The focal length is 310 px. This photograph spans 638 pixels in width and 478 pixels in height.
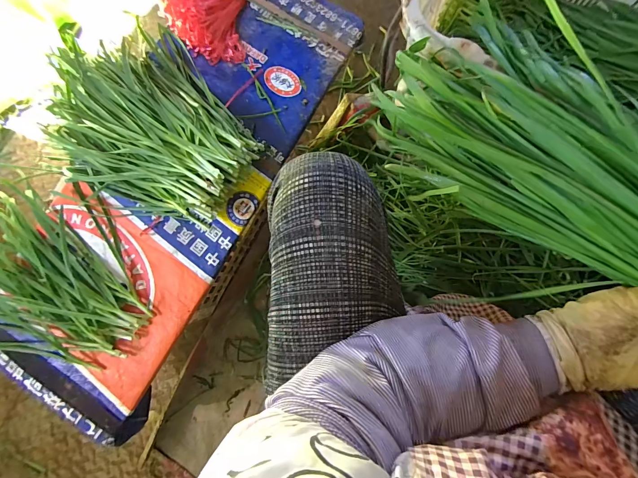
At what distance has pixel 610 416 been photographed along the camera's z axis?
31.1cm

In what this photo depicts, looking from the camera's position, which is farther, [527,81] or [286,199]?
[527,81]

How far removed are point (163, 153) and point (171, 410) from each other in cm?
54.8

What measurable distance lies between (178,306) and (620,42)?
3.099ft

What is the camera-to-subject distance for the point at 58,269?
0.483 m

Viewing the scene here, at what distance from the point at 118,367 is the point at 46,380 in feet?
0.394

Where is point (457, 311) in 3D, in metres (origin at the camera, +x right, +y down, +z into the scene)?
(0.194, 0.102, 0.434)

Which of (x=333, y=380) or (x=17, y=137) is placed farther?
(x=17, y=137)

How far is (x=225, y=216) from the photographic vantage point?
50.1 centimetres

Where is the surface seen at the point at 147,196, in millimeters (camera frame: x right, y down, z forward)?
(-269, -67, 485)

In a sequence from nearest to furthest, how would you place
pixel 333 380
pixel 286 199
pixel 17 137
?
pixel 333 380 → pixel 286 199 → pixel 17 137

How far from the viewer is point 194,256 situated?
1.608 ft

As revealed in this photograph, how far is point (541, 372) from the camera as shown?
255 mm

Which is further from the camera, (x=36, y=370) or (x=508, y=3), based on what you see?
(x=508, y=3)

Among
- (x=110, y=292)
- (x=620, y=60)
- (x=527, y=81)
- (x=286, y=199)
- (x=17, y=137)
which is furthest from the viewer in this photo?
(x=17, y=137)

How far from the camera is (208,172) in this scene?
42.7 centimetres

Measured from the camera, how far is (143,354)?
0.490m

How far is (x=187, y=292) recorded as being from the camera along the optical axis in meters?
0.488

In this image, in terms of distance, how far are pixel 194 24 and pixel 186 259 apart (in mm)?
374

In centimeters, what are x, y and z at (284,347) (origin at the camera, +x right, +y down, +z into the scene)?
(-3.2, 10.0, 28.4)

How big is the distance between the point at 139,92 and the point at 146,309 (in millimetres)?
340

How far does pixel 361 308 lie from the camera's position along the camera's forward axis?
27.7 cm

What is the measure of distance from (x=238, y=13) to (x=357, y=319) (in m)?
0.545
